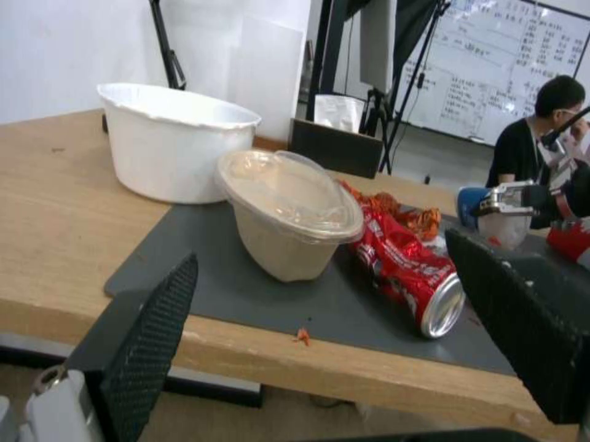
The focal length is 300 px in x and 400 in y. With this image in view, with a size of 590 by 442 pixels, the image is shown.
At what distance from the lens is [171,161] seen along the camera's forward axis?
37.6cm

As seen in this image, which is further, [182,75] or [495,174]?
[495,174]

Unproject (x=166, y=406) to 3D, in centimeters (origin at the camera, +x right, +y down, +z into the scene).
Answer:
(-45.4, 48.8, 105.2)

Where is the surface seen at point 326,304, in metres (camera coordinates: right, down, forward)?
(0.032, 0.060, 0.293)

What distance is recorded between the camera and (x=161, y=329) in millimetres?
89

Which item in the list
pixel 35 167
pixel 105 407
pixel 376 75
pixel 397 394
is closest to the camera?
pixel 105 407

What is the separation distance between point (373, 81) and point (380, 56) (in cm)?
12.5

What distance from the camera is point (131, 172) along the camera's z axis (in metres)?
0.39

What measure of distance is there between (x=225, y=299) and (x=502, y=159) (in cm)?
228.1

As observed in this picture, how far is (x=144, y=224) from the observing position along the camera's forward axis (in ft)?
1.15

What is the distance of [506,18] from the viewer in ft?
7.80

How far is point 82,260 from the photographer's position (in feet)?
0.91

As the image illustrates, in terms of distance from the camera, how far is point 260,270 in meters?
0.32

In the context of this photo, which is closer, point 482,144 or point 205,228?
point 205,228

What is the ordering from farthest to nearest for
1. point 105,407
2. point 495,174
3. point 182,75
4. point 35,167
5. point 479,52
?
point 479,52
point 495,174
point 182,75
point 35,167
point 105,407

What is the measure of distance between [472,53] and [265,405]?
2.59 meters

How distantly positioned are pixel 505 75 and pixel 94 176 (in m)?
3.06

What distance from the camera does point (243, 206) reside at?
0.27 m

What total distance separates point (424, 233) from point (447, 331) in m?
0.21

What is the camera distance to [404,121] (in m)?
2.58

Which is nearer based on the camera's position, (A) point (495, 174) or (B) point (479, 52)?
(A) point (495, 174)

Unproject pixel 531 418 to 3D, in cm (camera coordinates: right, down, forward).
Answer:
(19.2, 11.9, 23.9)

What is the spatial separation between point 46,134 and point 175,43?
36.8 centimetres
